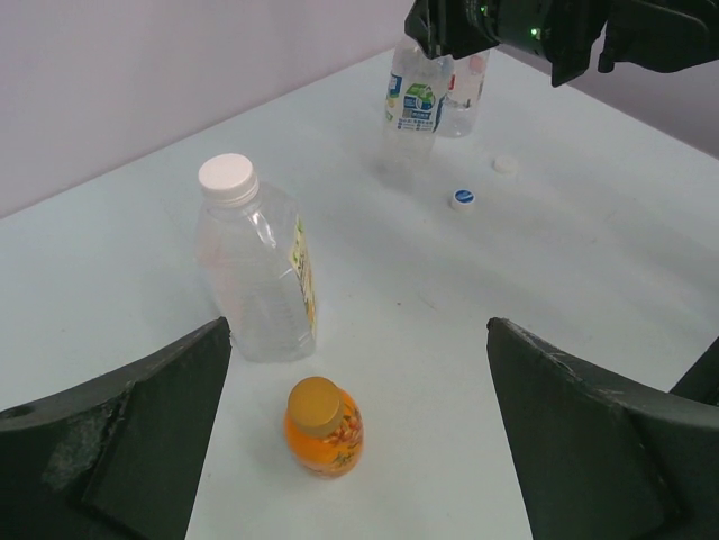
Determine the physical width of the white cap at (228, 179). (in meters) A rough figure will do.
0.04 m

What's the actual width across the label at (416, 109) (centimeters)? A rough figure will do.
6 cm

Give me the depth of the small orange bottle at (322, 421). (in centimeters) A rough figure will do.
31 cm

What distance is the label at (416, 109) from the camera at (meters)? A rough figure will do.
0.49 m

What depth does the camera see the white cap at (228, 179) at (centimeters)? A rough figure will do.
30 cm

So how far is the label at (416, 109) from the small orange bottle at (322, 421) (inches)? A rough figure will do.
14 in

